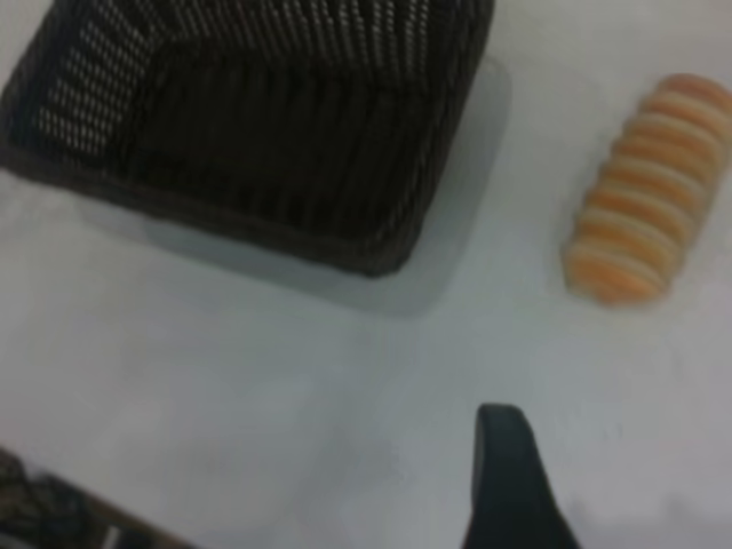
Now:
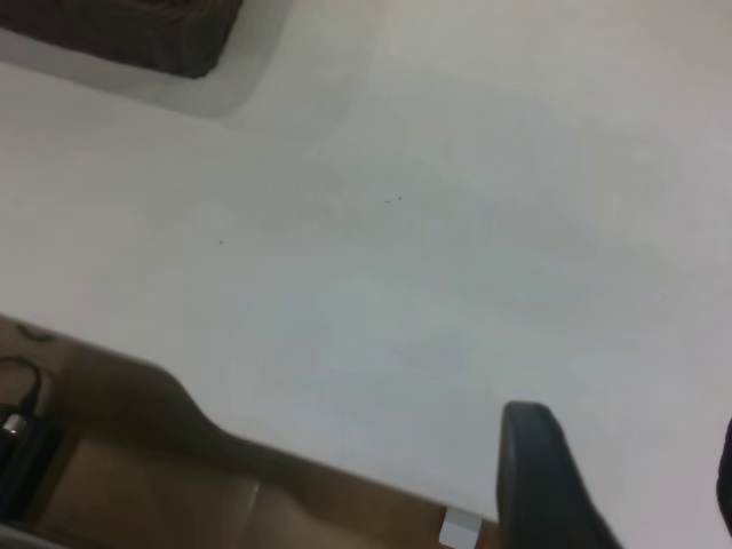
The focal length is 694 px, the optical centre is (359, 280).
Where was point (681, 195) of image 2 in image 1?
out of view
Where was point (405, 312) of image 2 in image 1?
out of view
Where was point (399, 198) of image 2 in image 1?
[619, 428]
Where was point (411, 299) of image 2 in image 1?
out of view
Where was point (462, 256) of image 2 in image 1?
[704, 511]
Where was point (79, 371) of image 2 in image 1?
hidden
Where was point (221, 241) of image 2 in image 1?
[413, 476]
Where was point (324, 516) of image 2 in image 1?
out of view
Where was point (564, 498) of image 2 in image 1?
on the gripper
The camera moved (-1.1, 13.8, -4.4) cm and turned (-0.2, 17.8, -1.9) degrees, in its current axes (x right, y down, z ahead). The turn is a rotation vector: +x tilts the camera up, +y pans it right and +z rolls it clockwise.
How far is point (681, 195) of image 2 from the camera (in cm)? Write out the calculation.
Same point in image 1: out of view, so can't triangulate
Estimated depth ≈ 46.5 cm
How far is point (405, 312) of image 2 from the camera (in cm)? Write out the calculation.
Same point in image 1: out of view, so can't triangulate
Estimated depth ≈ 43.3 cm
